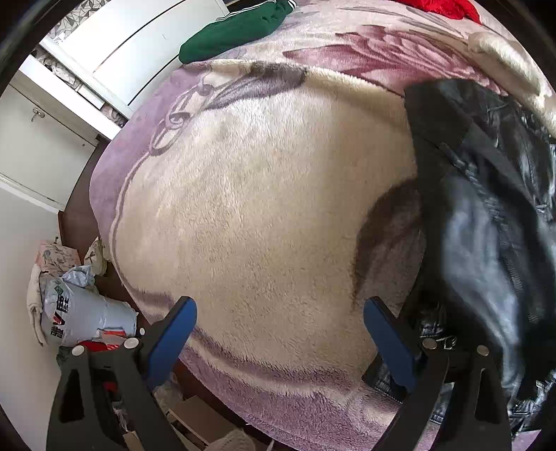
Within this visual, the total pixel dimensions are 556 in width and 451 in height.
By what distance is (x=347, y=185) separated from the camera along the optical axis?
197 millimetres

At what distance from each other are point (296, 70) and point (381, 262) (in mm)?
267

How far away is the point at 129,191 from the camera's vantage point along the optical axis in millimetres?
302

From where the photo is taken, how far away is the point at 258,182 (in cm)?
21.9

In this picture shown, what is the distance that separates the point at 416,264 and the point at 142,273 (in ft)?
1.010

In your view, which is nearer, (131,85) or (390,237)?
(390,237)

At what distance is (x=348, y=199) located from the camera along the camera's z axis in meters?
0.193

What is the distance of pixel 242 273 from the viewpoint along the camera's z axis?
199mm

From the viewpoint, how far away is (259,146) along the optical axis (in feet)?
0.763

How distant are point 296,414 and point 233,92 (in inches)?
16.63

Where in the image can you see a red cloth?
(443,6)

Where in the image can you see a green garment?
[234, 26]

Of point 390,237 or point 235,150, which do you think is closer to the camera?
point 390,237

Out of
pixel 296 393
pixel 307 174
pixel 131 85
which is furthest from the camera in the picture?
pixel 131 85

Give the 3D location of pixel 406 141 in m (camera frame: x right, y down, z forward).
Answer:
(0.137, -0.091, 0.189)

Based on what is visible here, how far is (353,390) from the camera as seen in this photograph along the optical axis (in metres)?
0.134

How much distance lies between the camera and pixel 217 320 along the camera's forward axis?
190 mm

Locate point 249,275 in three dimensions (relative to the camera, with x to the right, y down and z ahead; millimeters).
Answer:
(-27, 47, 197)

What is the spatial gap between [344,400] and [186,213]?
9.91 inches

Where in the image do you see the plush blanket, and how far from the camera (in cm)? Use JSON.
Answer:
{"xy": [259, 209], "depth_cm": 21.2}
